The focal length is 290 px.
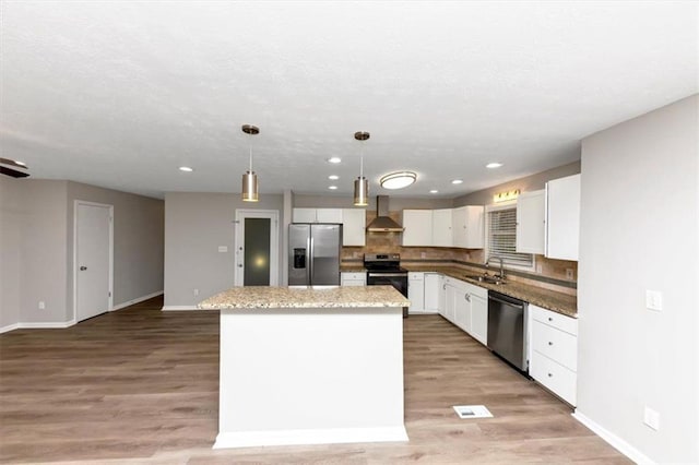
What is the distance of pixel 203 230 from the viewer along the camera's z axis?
5.86m

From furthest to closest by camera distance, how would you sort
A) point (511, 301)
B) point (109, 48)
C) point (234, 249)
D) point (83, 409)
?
point (234, 249), point (511, 301), point (83, 409), point (109, 48)

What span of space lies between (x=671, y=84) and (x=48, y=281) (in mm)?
7404

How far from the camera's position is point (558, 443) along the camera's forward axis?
2170 millimetres

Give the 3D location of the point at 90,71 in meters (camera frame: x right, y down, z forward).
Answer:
(-1.39, -0.87, 1.57)

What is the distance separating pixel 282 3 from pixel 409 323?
15.8ft

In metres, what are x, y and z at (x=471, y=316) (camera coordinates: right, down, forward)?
(1.81, 1.24, 4.34)

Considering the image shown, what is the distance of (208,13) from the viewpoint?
1.16m

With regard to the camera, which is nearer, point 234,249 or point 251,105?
point 251,105

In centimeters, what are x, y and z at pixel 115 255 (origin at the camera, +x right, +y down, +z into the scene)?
(-452, 45, 565)

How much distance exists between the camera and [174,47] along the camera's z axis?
1365 mm

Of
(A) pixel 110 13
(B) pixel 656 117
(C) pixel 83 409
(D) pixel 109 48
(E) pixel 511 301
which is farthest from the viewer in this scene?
(E) pixel 511 301

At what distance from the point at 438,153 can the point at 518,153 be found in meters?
0.81

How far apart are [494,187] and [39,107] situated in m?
5.33

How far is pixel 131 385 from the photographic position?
9.68ft

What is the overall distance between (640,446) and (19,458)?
4.24 meters

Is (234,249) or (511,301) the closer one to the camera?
(511,301)

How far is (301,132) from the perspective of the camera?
2.47m

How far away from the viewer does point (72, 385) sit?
2.93m

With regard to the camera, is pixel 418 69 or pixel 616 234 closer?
pixel 418 69

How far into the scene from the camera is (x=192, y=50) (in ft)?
4.56

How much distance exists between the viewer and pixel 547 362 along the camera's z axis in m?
2.85

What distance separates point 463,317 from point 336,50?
14.1 ft
